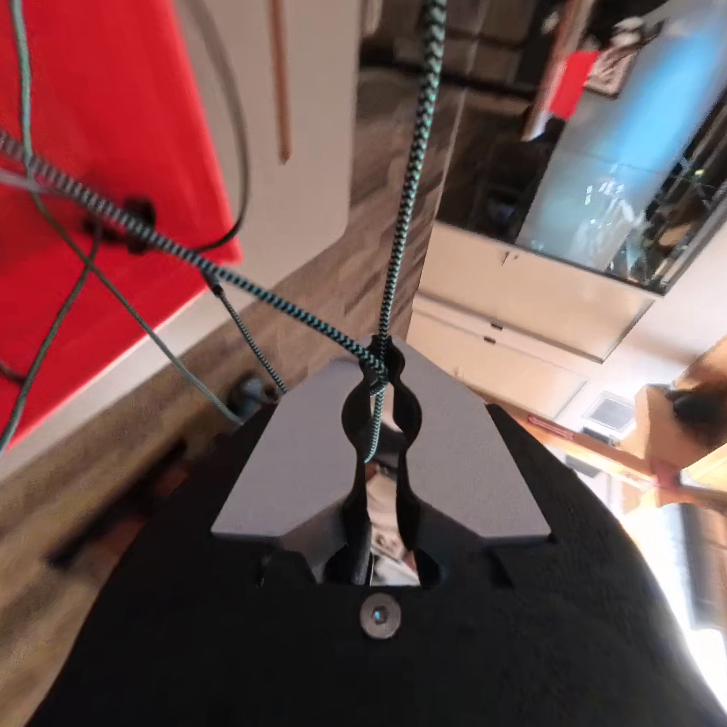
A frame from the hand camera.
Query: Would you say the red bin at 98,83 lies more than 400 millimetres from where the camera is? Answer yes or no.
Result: No
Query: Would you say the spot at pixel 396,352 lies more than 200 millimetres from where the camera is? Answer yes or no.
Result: No
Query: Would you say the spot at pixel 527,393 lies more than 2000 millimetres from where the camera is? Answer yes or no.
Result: Yes
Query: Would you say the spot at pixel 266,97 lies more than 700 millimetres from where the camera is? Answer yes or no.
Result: No
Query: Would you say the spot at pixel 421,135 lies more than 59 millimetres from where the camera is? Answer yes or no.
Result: Yes
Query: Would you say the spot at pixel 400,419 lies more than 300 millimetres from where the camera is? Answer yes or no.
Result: No
